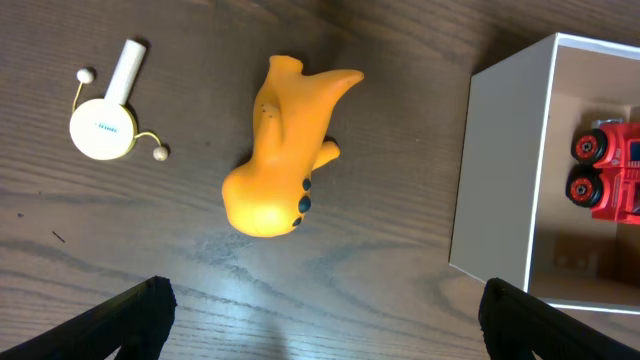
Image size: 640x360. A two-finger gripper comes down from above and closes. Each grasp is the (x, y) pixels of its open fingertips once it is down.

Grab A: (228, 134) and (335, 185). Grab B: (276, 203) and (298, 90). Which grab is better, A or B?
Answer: A

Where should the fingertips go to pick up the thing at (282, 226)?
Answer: [[229, 129], [342, 157]]

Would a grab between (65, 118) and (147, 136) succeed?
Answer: Yes

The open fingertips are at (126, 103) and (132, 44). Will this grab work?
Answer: No

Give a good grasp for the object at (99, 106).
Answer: [[73, 103], [148, 141]]

